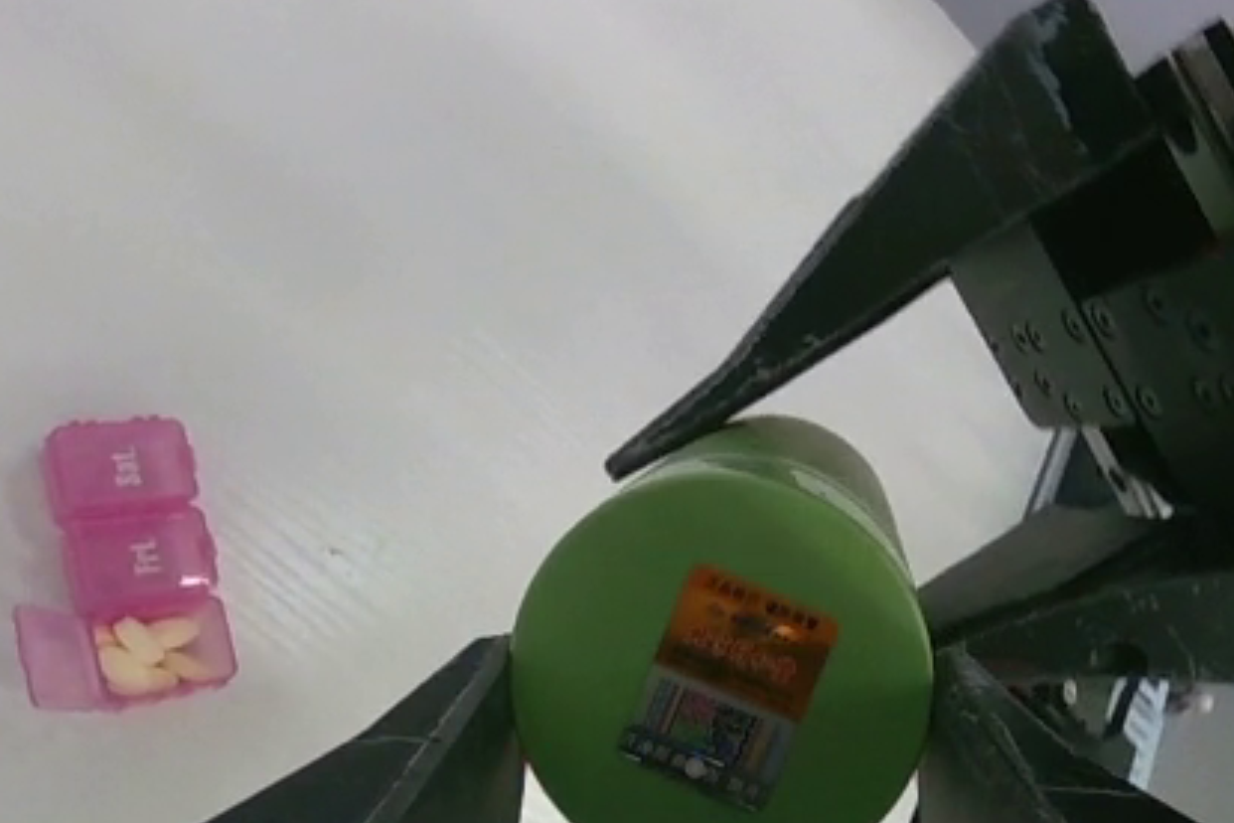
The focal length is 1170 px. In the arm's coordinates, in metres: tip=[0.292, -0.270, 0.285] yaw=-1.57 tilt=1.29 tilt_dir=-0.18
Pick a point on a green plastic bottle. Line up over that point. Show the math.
Green plastic bottle: at (716, 654)
Spot straight below the gripper: (717, 679)
Offset right in the image ≈ -0.010 m
Offset up in the image ≈ -0.002 m
Image right, in the arm's axes = (cos(yaw), sin(yaw)) = (cos(-1.57), sin(-1.57)) = (0.001, -1.000)
Image up, in the arm's axes = (-sin(yaw), cos(yaw)) = (1.000, 0.001)
Move = offset right × image right + offset up × image up = -0.010 × (0.001, -1.000) + (-0.002) × (1.000, 0.001) = (-0.002, 0.010) m
New position = tip + move = (0.292, -0.270) + (-0.002, 0.010) = (0.290, -0.260) m
Length of the move = √((-0.002)² + 0.010²) = 0.010 m
Lined up before the move (within 0.02 m)? 0.010 < 0.02, so yes
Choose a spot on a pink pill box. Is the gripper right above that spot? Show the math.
Pink pill box: at (141, 639)
Spot straight below the gripper: (717, 679)
Offset right in the image ≈ -0.047 m
Offset up in the image ≈ 0.057 m
Image right, in the arm's axes = (cos(yaw), sin(yaw)) = (cos(-1.57), sin(-1.57)) = (0.001, -1.000)
Image up, in the arm's axes = (-sin(yaw), cos(yaw)) = (1.000, 0.001)
Move = offset right × image right + offset up × image up = -0.047 × (0.001, -1.000) + 0.057 × (1.000, 0.001) = (0.057, 0.047) m
New position = tip + move = (0.292, -0.270) + (0.057, 0.047) = (0.349, -0.223) m
Length of the move = √(0.057² + 0.047²) = 0.074 m
Lined up (within 0.02 m)? 0.074 ≥ 0.02, so no
